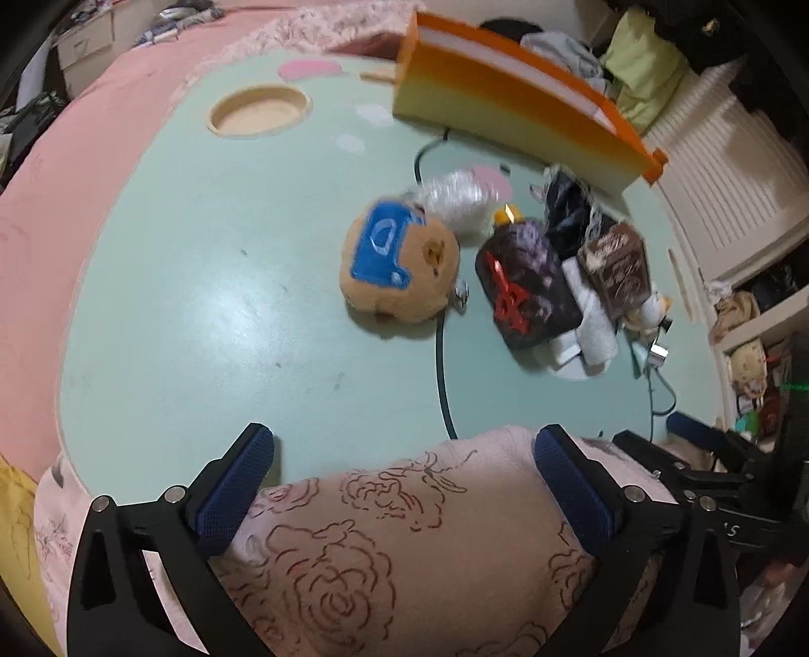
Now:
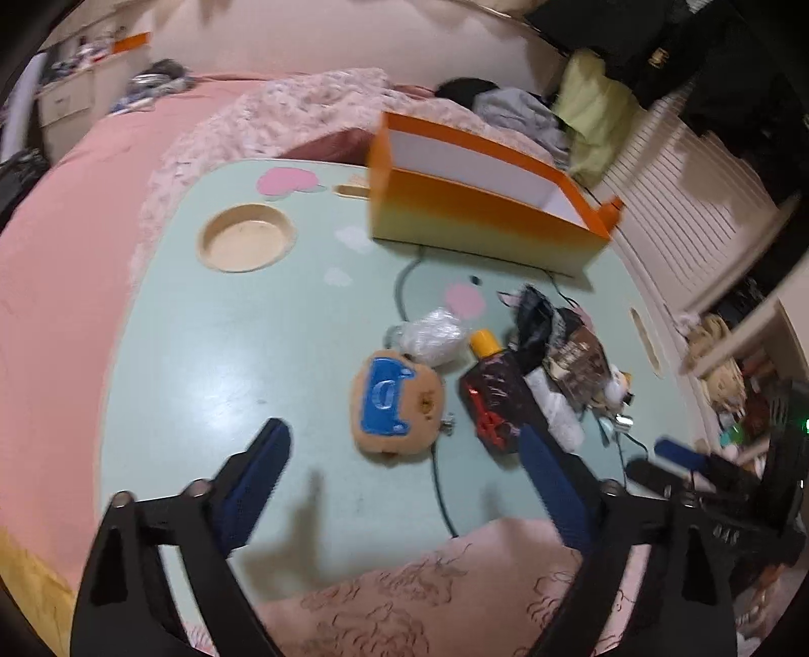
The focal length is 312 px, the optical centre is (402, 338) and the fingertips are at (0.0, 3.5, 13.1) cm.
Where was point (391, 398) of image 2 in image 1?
[392, 241]
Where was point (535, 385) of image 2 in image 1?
[567, 272]
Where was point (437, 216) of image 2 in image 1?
[464, 93]
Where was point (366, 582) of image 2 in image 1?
[329, 484]
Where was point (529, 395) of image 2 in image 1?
[561, 274]
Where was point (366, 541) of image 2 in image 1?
[341, 432]
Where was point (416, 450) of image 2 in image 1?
[418, 316]
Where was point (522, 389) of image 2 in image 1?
[552, 263]
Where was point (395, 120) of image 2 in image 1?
[426, 19]
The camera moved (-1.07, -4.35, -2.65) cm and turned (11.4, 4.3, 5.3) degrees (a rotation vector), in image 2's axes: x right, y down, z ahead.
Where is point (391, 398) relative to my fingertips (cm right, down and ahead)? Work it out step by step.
In image 1: (392, 241)
Lens distortion: small
With the camera's turn undone = (392, 241) rotated by (-11.4, -4.3, -5.3) degrees = (363, 308)
Shift in y = 308 - 398 = -90 px
Pixels from centre = 308 - 338 = -30 px
Depth = (focal length * move down - pixels from centre * move ahead) / shift = (312 * (-4.35) - (-30) * (-2.65)) / (-90) = (-1357.2 - 79.5) / (-90) = -1436.7 / (-90) = 16.0 cm
Right of the camera = (x - centre x) * depth / focal length = (391 - 402) * 16.0 / 312 = -0.6 cm
Down from the camera = (y - centre y) * depth / focal length = (398 - 338) * 16.0 / 312 = 3.1 cm
Offset = (right, down, depth) - fingertips = (-0.6, 3.1, 16.0) - (0.0, 3.5, 13.1) = (-0.6, -0.4, 2.9) cm
Would closing now pinch that exact spot? no
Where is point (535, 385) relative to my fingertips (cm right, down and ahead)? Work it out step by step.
In image 1: (567, 272)
Lens distortion: too large to triangulate
Estimated depth: about 20.0 cm
Right of the camera: about 9.2 cm
Down from the camera: about 3.2 cm
Offset = (right, down, depth) - fingertips = (9.2, 3.2, 20.0) - (0.0, 3.5, 13.1) = (9.2, -0.3, 6.9) cm
Would closing now pinch that exact spot? no
